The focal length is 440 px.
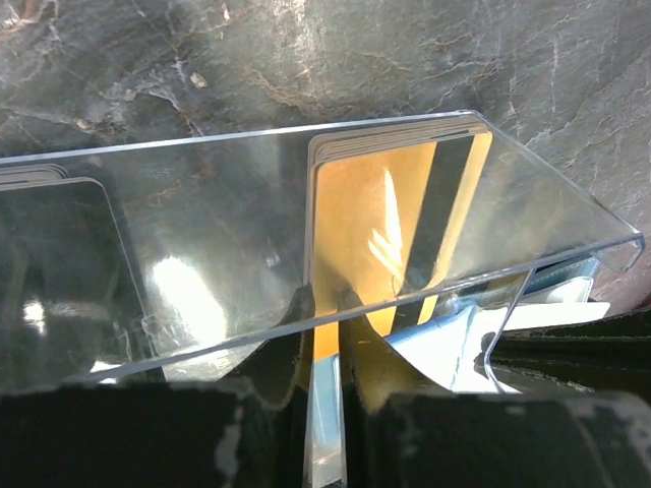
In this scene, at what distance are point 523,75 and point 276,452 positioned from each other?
0.425 feet

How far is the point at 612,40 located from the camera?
135 mm

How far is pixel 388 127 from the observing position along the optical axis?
126 millimetres

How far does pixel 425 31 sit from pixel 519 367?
110 millimetres

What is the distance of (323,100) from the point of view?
11.6 cm

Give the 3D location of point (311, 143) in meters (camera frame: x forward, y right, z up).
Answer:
(0.121, -0.004, 0.027)

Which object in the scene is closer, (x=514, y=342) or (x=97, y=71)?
(x=97, y=71)

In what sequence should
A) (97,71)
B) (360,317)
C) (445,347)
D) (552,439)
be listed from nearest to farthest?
1. (552,439)
2. (97,71)
3. (360,317)
4. (445,347)

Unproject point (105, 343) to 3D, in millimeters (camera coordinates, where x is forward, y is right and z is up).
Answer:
(104, -52, -23)

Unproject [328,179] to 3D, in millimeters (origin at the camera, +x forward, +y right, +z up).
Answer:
(124, 1, 18)

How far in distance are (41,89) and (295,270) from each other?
7.0 centimetres

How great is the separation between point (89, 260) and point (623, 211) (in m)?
0.225

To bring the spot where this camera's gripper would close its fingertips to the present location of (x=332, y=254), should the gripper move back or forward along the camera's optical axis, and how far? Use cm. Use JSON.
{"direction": "back", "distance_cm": 2.7}

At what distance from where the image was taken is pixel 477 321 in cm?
20.7

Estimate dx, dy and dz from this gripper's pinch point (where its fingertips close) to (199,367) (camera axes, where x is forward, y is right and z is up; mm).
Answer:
(15, -48, -27)

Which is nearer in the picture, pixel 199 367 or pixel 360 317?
pixel 360 317

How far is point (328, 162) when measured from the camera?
0.123 meters

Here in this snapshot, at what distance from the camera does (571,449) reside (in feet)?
0.098

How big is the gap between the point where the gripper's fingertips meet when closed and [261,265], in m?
0.037

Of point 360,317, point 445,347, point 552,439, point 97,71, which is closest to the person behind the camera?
point 552,439

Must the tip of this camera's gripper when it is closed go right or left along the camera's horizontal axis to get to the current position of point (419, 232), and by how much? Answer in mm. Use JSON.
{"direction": "right", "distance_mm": 26}

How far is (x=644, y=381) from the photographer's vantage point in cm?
11.6

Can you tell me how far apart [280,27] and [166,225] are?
56 millimetres

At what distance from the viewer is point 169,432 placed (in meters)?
0.031

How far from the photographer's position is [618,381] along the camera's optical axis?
12.1 centimetres

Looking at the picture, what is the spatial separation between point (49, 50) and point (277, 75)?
1.86 inches
